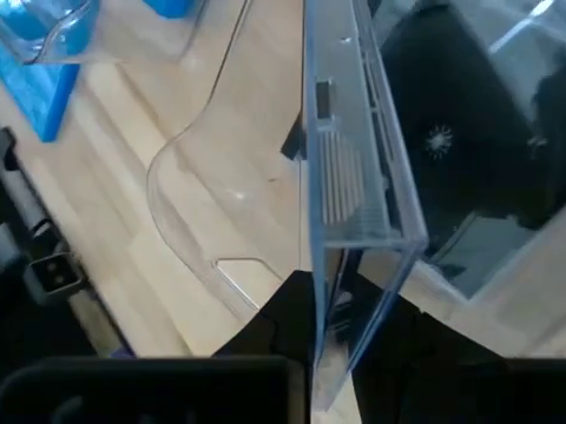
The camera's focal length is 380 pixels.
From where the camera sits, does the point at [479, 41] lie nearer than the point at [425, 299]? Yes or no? Yes
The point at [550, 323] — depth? 20.1 cm
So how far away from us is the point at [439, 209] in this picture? 21.7 cm
